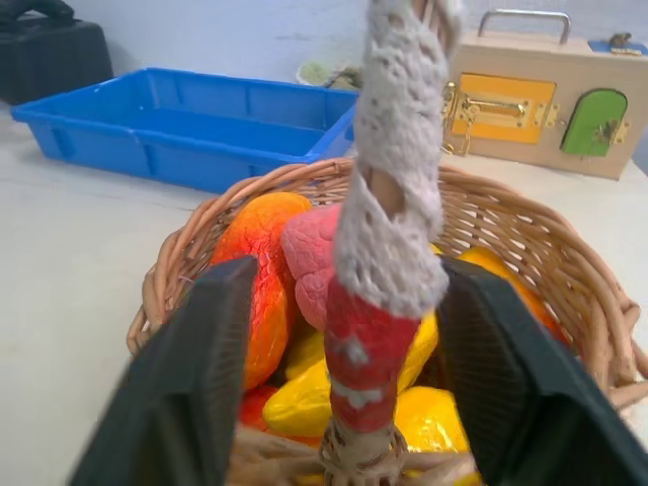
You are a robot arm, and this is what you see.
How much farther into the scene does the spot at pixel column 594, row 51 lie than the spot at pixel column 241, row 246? 10.0 in
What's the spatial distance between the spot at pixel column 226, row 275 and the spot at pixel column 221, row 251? 4.9 in
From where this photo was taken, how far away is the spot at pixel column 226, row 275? 3.2 in
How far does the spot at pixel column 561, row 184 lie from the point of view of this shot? 18.8 in
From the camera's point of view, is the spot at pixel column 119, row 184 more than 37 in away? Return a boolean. false
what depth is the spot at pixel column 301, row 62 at 27.0 in
